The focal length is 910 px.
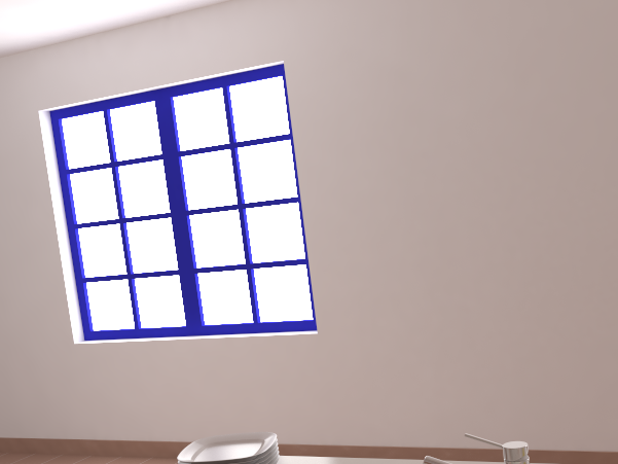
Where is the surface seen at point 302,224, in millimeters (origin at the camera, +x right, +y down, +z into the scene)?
(-33, -37, 4910)

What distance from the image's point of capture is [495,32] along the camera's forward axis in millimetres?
4233

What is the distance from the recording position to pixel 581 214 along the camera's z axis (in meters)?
4.12

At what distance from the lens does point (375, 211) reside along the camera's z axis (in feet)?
15.1

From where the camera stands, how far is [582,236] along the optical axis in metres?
4.13

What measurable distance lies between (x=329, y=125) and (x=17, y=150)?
2.15 metres

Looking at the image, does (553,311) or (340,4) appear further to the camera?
(340,4)

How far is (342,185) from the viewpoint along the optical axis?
4671 mm

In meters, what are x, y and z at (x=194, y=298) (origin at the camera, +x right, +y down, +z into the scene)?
(-0.66, 0.39, 5.29)

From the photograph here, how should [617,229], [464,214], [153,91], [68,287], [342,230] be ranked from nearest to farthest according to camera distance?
1. [617,229]
2. [464,214]
3. [342,230]
4. [153,91]
5. [68,287]

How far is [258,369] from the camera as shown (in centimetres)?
502

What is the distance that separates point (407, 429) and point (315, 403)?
54 centimetres

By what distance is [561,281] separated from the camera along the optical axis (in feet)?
13.7

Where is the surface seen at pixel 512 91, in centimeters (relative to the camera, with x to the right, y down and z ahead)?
(94, -64, 422)

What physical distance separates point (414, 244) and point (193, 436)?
1817 millimetres

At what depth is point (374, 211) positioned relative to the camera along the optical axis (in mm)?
4600

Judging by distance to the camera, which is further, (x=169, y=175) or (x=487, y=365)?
(x=169, y=175)

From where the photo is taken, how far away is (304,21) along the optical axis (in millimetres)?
4686

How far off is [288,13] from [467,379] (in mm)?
2053

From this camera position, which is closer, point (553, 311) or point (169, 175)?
point (553, 311)

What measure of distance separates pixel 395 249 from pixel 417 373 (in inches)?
25.2

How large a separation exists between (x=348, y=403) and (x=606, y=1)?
232cm

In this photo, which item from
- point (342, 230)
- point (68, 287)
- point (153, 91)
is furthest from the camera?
point (68, 287)
